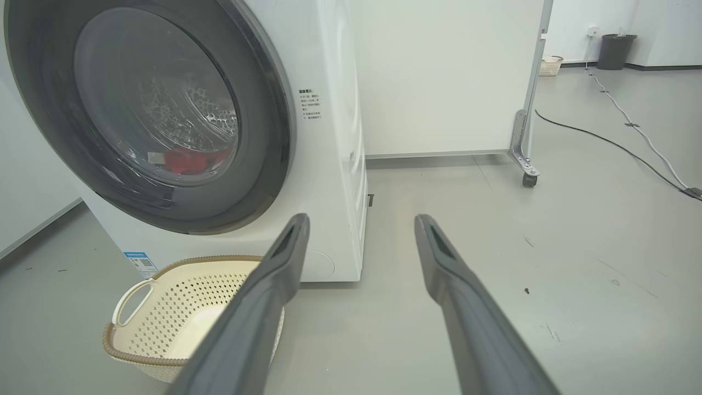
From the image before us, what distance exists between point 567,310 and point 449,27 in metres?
0.91

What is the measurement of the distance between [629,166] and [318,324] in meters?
1.24

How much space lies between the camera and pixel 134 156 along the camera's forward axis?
53.2 cm

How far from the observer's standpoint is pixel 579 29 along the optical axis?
228.0 cm

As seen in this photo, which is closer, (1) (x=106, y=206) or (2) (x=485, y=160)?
(1) (x=106, y=206)

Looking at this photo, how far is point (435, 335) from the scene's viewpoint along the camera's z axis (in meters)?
0.54

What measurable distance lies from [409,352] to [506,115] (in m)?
0.95

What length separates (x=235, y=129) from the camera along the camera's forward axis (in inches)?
19.04

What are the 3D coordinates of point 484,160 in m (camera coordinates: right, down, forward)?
(0.580, -0.251, 1.156)

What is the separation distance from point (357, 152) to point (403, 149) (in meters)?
0.45

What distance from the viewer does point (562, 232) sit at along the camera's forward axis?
2.405 feet

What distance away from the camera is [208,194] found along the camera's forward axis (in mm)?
544

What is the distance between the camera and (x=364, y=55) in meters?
0.94

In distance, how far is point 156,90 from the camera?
469 mm

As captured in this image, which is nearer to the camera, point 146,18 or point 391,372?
point 146,18

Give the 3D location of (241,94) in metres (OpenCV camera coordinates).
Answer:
(-0.169, -0.191, 0.409)

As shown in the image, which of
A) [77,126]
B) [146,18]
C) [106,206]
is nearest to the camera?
[146,18]

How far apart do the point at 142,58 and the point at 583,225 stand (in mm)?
1094

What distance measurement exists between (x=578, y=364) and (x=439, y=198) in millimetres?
606

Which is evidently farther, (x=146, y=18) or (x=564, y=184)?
(x=564, y=184)

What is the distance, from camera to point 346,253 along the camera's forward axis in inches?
23.75

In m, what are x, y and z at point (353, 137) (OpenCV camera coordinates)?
(0.006, -0.190, 0.630)

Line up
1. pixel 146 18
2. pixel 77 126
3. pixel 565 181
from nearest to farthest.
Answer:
pixel 146 18
pixel 77 126
pixel 565 181
